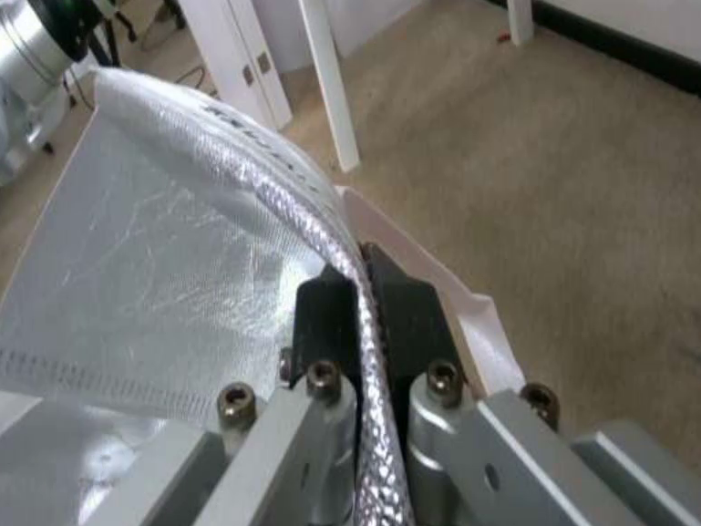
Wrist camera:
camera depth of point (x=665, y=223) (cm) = 78.4
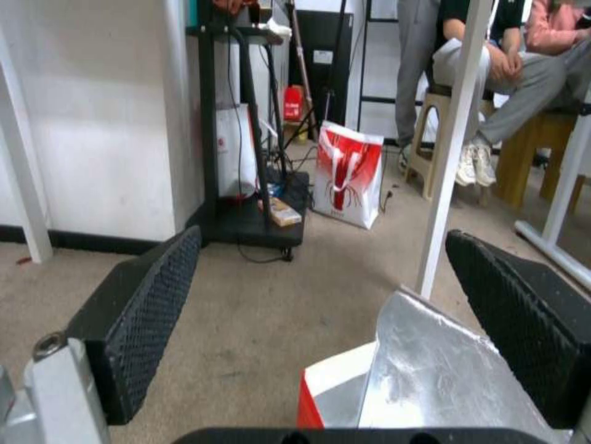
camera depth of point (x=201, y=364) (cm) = 69.8
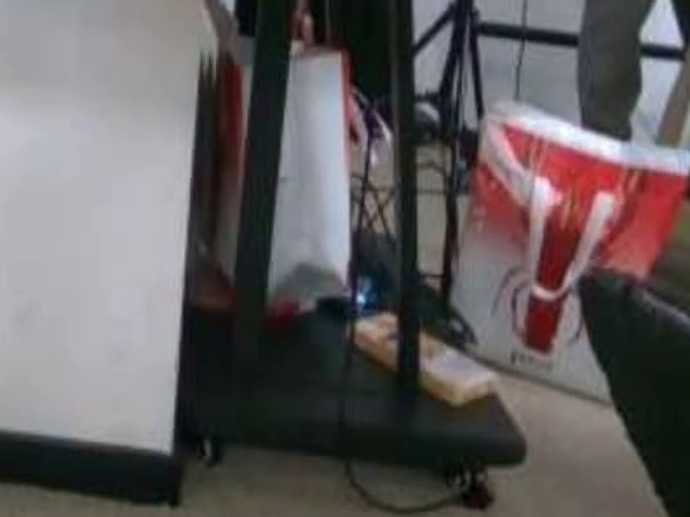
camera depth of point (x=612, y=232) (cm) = 137.6
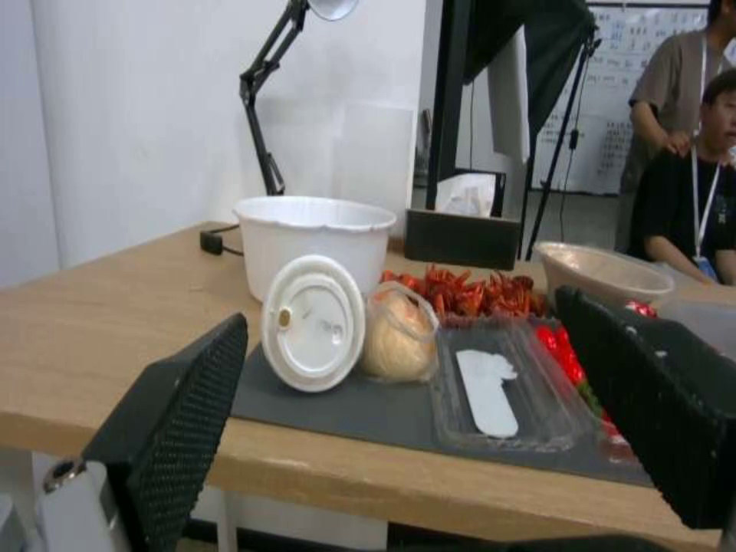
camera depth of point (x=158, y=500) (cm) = 6.9
